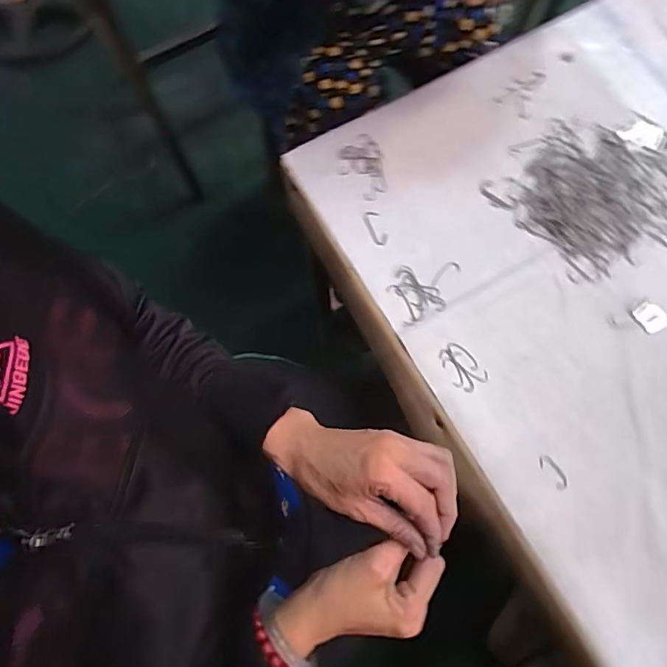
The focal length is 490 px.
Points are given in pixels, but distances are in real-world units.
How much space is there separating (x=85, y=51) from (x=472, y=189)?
1.696 m

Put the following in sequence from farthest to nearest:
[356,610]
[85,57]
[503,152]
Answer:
[85,57] → [503,152] → [356,610]

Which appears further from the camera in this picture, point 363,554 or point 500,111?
point 500,111

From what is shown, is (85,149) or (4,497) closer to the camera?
(4,497)

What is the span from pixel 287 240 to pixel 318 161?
98.8 cm

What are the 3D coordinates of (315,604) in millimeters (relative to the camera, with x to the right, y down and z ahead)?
(-13, 196, 358)

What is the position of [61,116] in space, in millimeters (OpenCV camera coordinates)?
(-972, -775, 1745)

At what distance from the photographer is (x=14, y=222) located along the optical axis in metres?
1.777

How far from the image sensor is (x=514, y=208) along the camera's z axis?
0.563 meters

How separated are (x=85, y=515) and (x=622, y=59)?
2.439 feet

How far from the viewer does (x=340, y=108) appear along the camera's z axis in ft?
2.409

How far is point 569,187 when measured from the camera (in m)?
0.566

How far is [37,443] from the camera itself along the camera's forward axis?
0.775 ft

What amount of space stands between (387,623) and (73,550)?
21.5cm

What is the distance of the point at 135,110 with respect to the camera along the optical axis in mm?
1586

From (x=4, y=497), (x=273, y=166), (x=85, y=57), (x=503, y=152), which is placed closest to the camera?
(x=4, y=497)

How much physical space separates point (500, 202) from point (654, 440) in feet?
0.973

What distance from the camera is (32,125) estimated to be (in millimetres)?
1787

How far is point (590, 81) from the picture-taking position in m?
0.604

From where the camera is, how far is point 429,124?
0.586m

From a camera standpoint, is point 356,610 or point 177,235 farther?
point 177,235

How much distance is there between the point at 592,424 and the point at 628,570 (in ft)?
0.439

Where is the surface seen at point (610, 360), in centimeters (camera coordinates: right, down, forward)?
(29.1, 2.8, 51.8)
